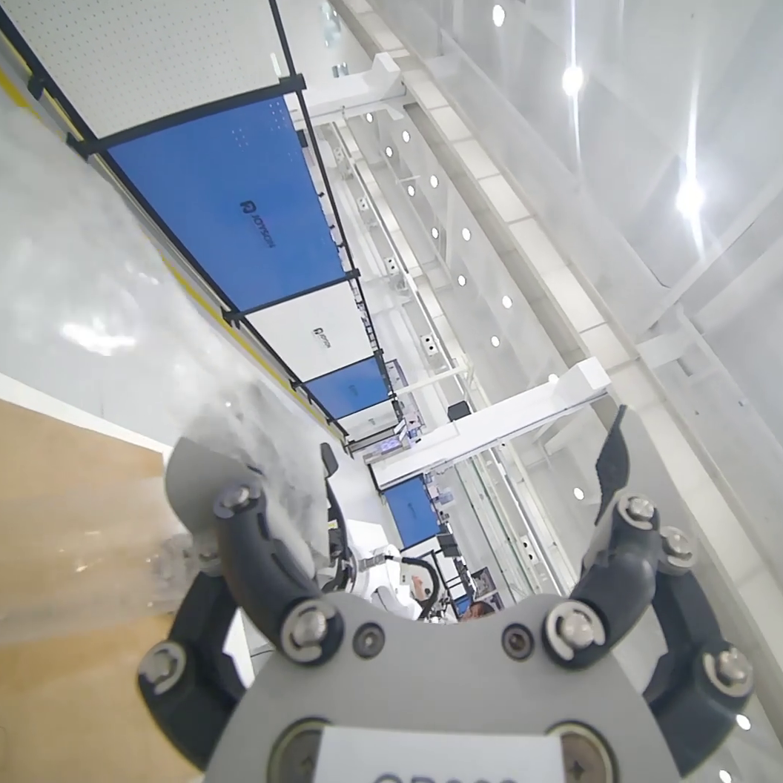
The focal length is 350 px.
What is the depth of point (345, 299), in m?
3.322
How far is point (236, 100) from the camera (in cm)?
171.5
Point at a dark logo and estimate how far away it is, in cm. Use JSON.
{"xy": [248, 207], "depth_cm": 223.2}
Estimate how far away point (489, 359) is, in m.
7.419
